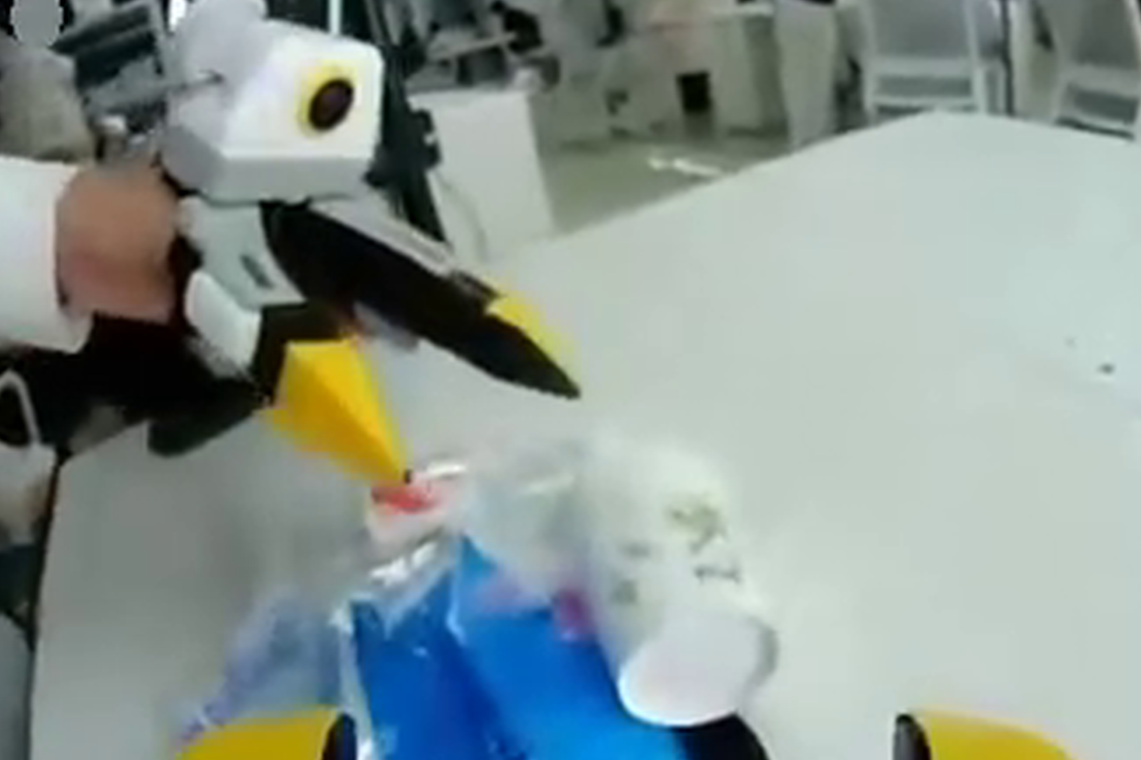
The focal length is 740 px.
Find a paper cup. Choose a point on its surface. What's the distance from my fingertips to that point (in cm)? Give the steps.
Where the fingertips would meet: pixel (666, 690), depth ≈ 12.8 cm
Paper cup: pixel (680, 618), depth ≈ 20.5 cm
Forward = object depth - fingertip depth = 20.5 - 12.8 = 7.7 cm
Right of the fingertips ≈ 1.0 cm
Down from the fingertips ≈ 1.0 cm
Total distance = sqrt(forward^2 + right^2 + down^2) = sqrt(7.7^2 + 1.0^2 + 1.0^2) = 7.8 cm
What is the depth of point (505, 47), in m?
5.03
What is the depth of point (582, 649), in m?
0.24
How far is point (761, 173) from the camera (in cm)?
81.4
